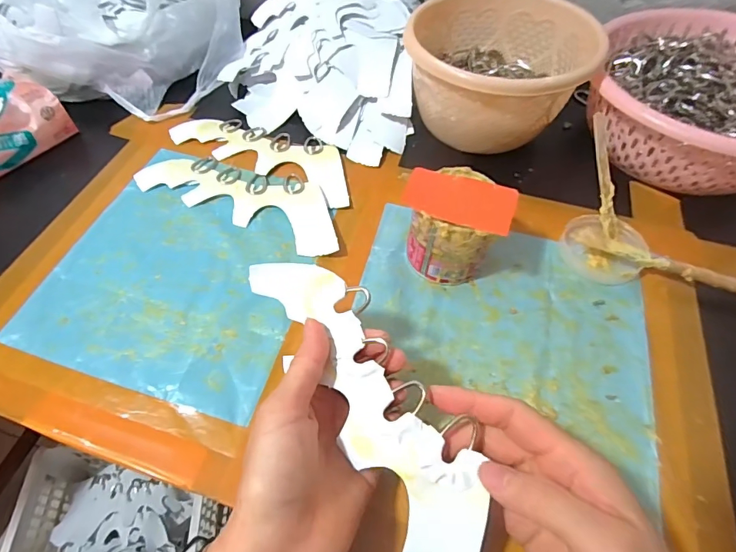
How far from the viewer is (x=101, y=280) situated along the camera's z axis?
0.359 meters

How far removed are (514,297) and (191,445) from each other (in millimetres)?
272

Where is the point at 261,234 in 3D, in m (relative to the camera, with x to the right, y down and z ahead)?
(-0.100, -0.039, 0.400)

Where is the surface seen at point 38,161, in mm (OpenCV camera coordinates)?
(-369, -129, 455)

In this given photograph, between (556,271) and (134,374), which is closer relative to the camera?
(134,374)

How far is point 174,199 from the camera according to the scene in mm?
421

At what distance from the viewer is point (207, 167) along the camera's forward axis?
0.443 metres

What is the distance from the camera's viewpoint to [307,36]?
50.1cm

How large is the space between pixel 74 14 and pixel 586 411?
0.620m

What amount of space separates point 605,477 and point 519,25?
0.449 metres

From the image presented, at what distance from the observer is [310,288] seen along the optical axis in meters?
0.269

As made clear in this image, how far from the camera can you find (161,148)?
1.517 ft

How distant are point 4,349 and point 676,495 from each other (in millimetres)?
485

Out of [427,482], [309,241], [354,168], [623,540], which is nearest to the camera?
[623,540]

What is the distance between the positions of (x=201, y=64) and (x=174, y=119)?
0.080 m

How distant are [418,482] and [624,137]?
0.367 metres

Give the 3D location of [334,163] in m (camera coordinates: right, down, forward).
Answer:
(-0.036, -0.116, 0.453)

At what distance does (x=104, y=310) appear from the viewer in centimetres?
34.4

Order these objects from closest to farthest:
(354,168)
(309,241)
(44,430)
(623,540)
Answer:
1. (623,540)
2. (44,430)
3. (309,241)
4. (354,168)

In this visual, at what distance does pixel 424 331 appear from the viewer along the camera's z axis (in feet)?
1.163

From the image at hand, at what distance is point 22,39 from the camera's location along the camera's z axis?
418 mm

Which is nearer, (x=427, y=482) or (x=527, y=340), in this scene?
(x=427, y=482)

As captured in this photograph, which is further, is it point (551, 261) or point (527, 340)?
point (551, 261)
